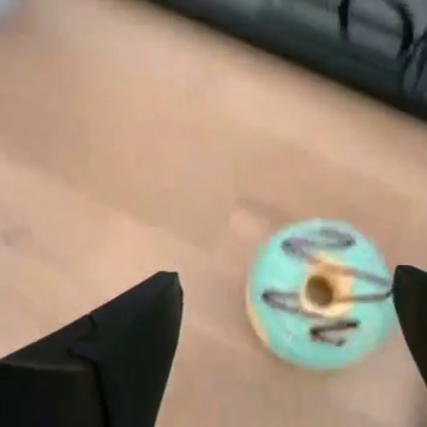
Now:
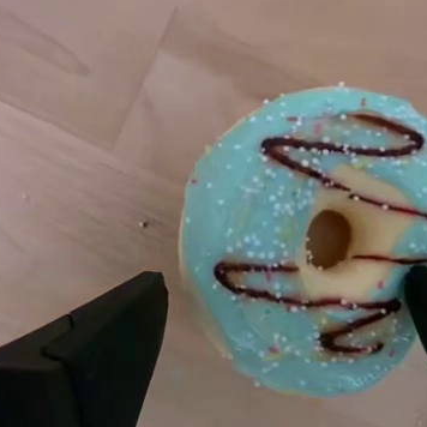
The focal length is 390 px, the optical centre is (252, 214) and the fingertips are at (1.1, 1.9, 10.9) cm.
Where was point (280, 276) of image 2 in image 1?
[289, 298]
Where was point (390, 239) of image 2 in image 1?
[348, 288]
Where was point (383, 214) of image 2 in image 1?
[342, 275]
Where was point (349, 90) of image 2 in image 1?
[320, 220]
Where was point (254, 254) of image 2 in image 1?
[278, 289]
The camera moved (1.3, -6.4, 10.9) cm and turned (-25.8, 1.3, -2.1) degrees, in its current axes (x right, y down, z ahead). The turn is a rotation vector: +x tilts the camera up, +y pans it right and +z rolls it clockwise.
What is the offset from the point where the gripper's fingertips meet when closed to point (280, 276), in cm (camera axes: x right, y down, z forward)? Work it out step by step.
Same point in image 1: (289, 298)
Lens distortion: small
Without the rotation = (289, 298) rotated by (25.8, -1.3, 2.1) degrees = (280, 121)
Shift in y = 121 − 276 = -155 px
Pixels from centre = 121 − 214 = -93 px
Depth = (focal length × move down − pixels from centre × move ahead) ÷ shift = (390 × (-6.4) − (-93) × 10.9) ÷ (-155) = (-2496 − (-1013.7)) ÷ (-155) = -1482.3 ÷ (-155) = 9.6 cm
Right of the camera = (x − centre x) × depth ÷ focal length = (280 − 252) × 9.6 ÷ 390 = 0.7 cm
Down from the camera = (y − centre y) × depth ÷ focal length = (276 − 214) × 9.6 ÷ 390 = 1.5 cm
Offset = (right, down, depth) − fingertips = (0.7, 1.5, 9.6) − (1.1, 1.9, 10.9) = (-0.4, -0.4, -1.3) cm
Would closing now pinch that exact spot? yes
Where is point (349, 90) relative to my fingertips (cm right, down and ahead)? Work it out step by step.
Same point in image 1: (320, 220)
Lens distortion: too large to triangulate
Estimated depth ≈ 9.8 cm
Right of the camera = (x − centre x) × depth ÷ focal length = (349 − 252) × 9.8 ÷ 390 = 2.4 cm
Down from the camera = (y − centre y) × depth ÷ focal length = (90 − 214) × 9.8 ÷ 390 = -3.1 cm
Offset = (right, down, depth) − fingertips = (2.4, -3.1, 9.8) − (1.1, 1.9, 10.9) = (1.3, -5.0, -1.1) cm
Would closing now pinch that exact spot? no
